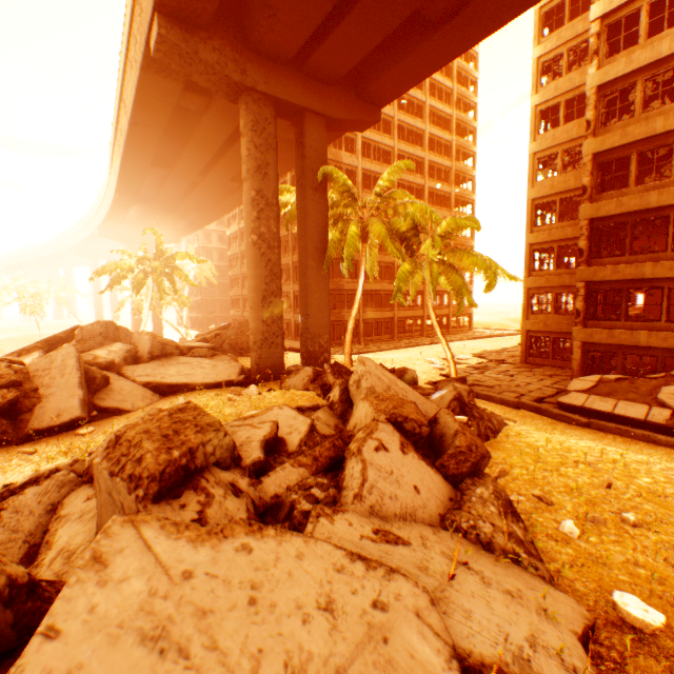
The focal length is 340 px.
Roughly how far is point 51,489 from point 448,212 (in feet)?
146

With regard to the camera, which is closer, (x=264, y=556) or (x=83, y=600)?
(x=83, y=600)

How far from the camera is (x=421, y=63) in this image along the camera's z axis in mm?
15758

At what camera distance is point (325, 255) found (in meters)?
17.9

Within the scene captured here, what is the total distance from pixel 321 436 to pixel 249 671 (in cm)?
535

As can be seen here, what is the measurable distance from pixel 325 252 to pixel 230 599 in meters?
17.0

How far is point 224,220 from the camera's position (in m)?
61.8

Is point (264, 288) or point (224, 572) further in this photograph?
point (264, 288)

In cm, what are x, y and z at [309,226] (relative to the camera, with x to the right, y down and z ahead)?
(-145, -571, 1748)

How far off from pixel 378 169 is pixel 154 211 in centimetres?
2639

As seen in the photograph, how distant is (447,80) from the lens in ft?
132

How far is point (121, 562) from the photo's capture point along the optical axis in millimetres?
2373

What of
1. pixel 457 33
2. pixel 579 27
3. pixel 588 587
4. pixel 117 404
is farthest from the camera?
pixel 579 27

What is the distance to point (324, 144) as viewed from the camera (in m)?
17.6

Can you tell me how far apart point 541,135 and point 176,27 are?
2199 centimetres

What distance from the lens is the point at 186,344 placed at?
21.1 meters

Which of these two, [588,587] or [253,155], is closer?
[588,587]

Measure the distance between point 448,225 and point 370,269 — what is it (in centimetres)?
713

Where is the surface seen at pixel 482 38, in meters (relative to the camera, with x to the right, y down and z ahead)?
(6.18, -12.66, 14.29)

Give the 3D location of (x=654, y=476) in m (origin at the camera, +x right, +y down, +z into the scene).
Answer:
(7.21, 3.17, 7.65)

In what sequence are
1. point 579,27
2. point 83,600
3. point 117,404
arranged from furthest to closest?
point 579,27 → point 117,404 → point 83,600

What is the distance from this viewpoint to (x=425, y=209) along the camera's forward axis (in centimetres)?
1689

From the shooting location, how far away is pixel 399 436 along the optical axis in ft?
20.6
